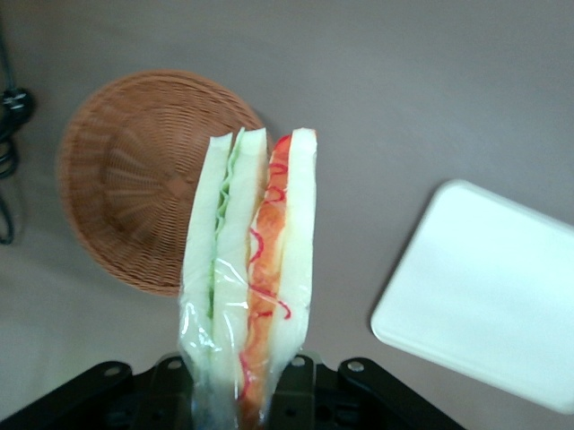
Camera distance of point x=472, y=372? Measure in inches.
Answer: Close to 21.9in.
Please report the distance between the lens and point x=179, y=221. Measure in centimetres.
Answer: Depth: 49.8cm.
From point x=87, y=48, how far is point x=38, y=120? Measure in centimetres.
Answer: I get 12.4cm.
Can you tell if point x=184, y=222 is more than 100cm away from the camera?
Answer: No.
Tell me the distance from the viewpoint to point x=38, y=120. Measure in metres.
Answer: Approximately 0.484m.
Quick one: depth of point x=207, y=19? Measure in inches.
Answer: Somewhere near 17.7in.
